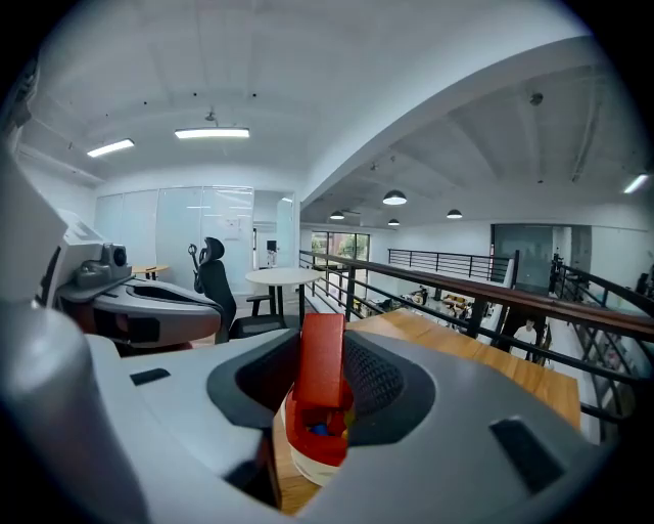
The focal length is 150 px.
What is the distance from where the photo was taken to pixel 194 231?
270.0cm

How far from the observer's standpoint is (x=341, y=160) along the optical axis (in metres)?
1.731

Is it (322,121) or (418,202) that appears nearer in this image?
(322,121)

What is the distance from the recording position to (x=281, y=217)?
4.003m

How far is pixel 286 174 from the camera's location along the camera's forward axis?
324.6 centimetres

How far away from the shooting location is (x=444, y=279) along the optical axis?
77.2 cm

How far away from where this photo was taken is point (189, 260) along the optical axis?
271.6 cm

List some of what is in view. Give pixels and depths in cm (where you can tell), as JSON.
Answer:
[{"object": "container", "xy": [317, 450]}, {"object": "red block", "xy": [323, 358], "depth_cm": 9.4}]

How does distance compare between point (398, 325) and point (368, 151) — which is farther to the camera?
point (368, 151)

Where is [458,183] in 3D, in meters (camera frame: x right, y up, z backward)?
(4.652, 2.519, -3.991)

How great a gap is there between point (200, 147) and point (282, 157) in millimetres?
1902

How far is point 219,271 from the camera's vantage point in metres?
1.104

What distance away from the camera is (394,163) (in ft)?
12.074

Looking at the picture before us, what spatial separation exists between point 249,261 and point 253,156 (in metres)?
2.364

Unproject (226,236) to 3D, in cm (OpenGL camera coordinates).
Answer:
(-206.6, 42.9, -297.4)

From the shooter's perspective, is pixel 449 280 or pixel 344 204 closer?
pixel 449 280

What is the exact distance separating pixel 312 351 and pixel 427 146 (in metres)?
4.498

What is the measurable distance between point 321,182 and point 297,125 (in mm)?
1530
